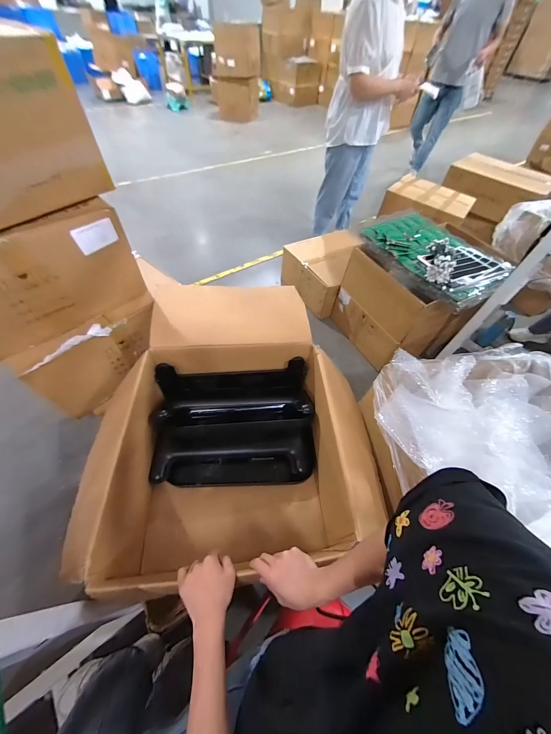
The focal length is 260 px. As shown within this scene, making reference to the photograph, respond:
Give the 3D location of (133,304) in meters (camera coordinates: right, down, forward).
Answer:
(-0.474, -0.209, 0.883)

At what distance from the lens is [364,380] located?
4.400 ft

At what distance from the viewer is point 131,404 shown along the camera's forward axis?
0.70 m

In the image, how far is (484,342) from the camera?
1592 millimetres

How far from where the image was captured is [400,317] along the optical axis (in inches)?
46.83

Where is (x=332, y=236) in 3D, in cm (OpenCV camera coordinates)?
(37.5, -85.9, 173.9)

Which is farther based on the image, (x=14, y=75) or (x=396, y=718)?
(x=14, y=75)

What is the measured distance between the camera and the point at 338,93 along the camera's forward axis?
1.36 metres

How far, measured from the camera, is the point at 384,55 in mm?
1208

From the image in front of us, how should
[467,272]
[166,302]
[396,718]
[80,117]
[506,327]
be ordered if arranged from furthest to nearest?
1. [506,327]
2. [467,272]
3. [166,302]
4. [80,117]
5. [396,718]

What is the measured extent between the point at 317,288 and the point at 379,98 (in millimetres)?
938

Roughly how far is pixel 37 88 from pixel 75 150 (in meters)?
0.11

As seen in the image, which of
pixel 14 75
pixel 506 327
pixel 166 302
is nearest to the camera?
pixel 14 75

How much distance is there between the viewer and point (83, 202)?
2.242 ft

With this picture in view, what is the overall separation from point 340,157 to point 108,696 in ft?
7.39

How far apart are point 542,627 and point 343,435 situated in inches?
21.48

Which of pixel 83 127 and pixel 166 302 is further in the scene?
pixel 166 302

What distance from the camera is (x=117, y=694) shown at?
0.53m

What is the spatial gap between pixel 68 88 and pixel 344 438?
39.53 inches

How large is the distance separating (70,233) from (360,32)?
147.5 cm

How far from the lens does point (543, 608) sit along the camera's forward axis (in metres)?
0.15

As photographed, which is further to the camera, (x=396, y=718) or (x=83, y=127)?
(x=83, y=127)

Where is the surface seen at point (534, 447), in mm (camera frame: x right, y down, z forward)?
(644, 200, 659)
